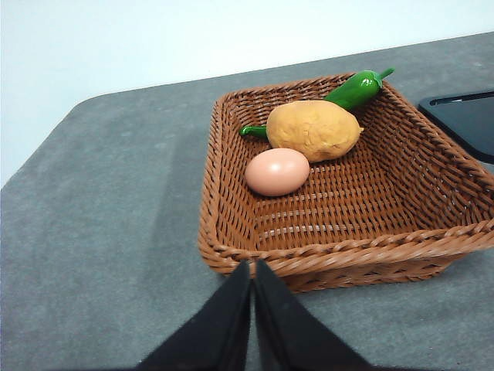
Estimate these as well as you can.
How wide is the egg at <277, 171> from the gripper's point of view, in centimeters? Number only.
5.8

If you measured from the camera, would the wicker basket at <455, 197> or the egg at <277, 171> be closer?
wicker basket

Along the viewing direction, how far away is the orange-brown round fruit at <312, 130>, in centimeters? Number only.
33.3

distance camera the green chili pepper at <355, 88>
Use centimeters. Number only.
37.9

